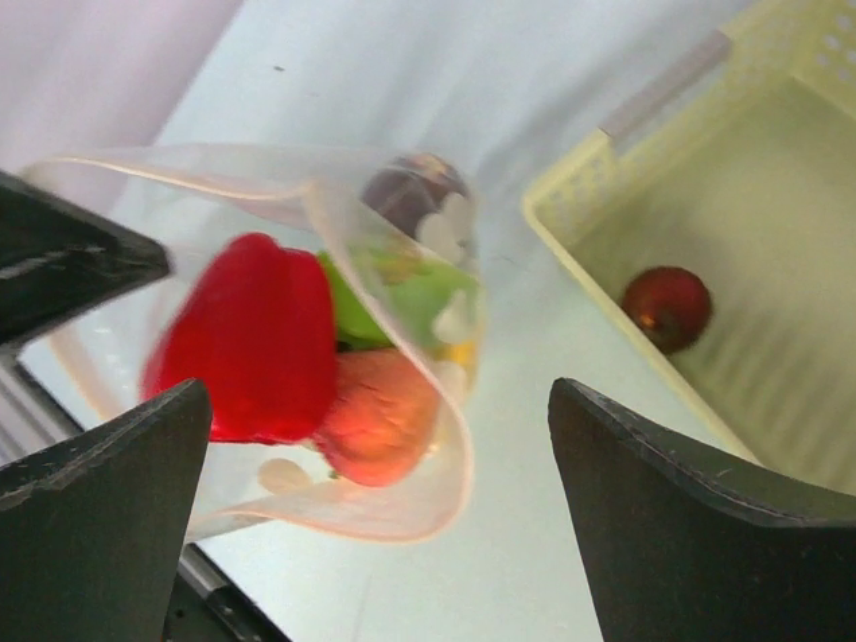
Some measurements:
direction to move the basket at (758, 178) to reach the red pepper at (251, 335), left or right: left
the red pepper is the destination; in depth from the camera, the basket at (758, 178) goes closer
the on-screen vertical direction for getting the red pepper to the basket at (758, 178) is up
